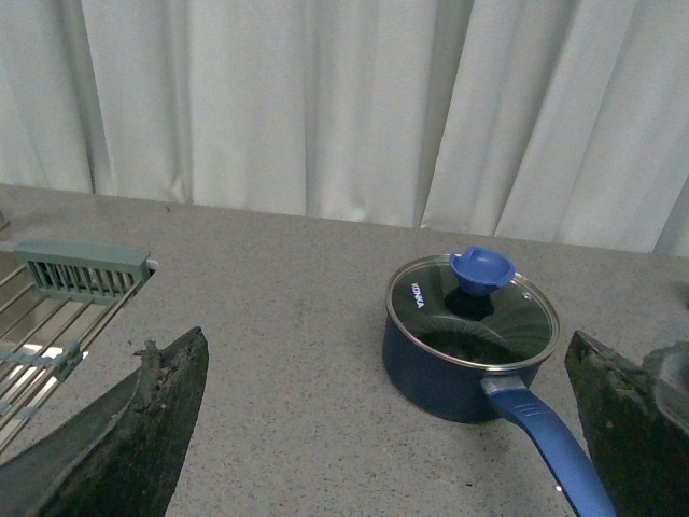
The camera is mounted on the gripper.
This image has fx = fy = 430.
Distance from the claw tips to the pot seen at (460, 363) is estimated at 276 millimeters.
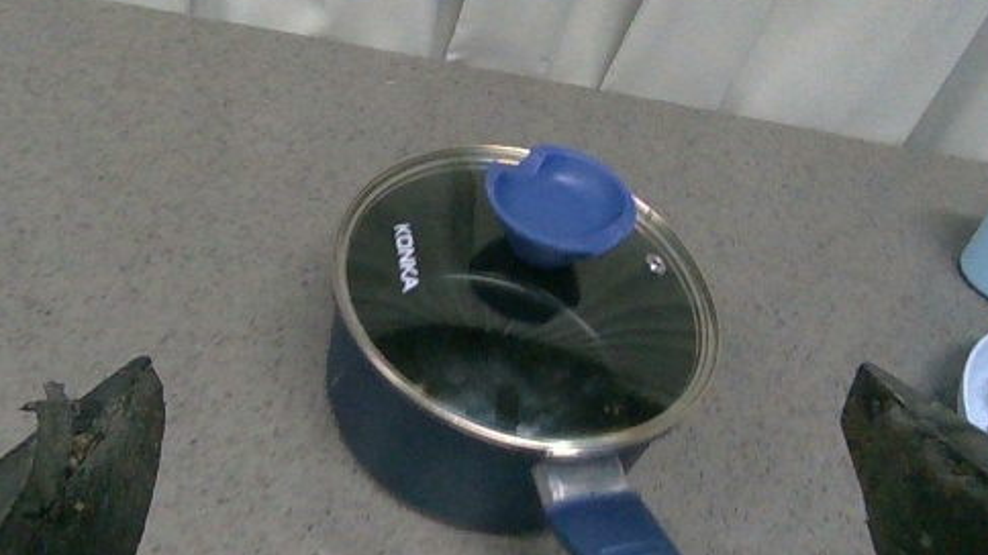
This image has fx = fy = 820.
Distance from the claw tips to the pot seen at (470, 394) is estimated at 200 millimeters.
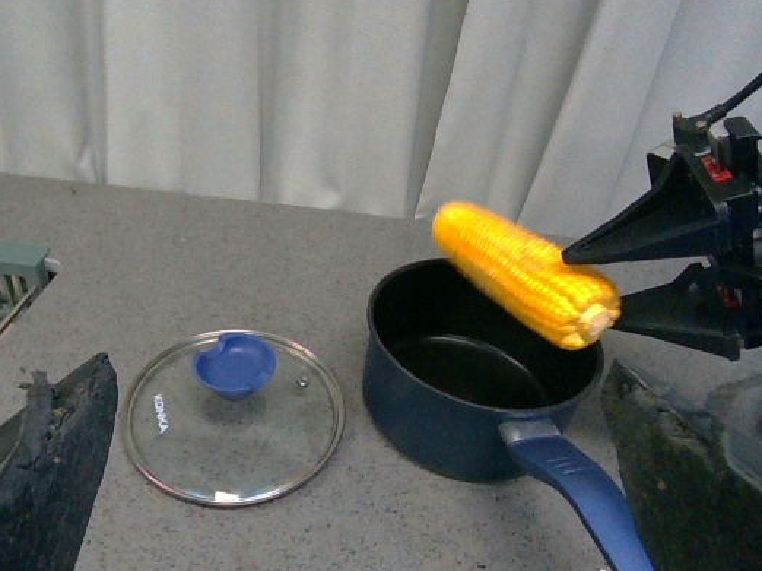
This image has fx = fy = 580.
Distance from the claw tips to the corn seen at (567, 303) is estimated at 253 millimeters.
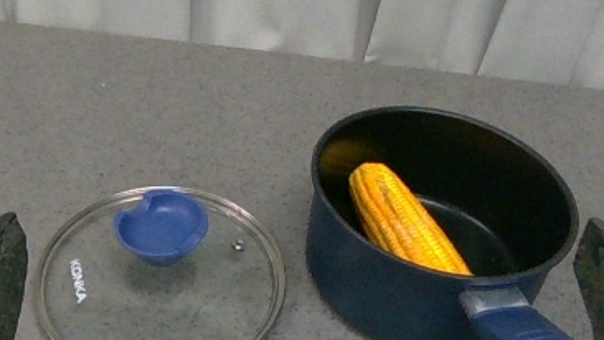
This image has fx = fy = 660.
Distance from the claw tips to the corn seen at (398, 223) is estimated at 344 millimeters.
